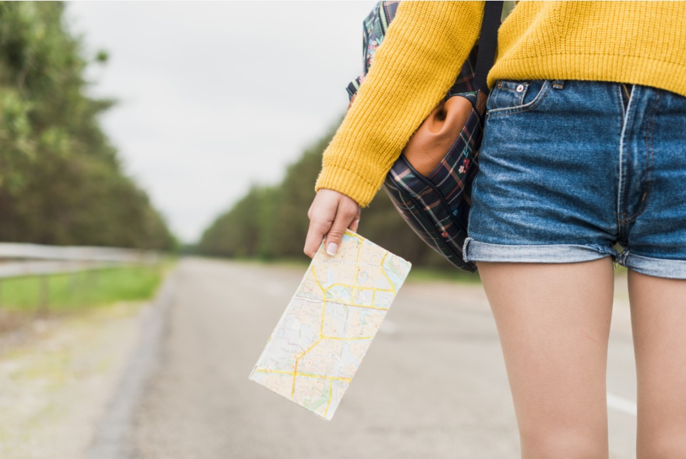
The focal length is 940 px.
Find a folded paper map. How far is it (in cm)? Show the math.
Position in the image: (331, 324)
Edge pixels: (287, 397), (377, 246)
Span in pixels = sqrt((377 - 287)^2 + (397 - 246)^2) = 176 px
Physical span: about 21.0 cm
Depth = focal length * physical span / span in pixels = 940 * 21.0 / 176 = 112.2 cm
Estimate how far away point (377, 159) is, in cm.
111.7
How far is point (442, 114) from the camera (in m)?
1.154
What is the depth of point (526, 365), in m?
1.023
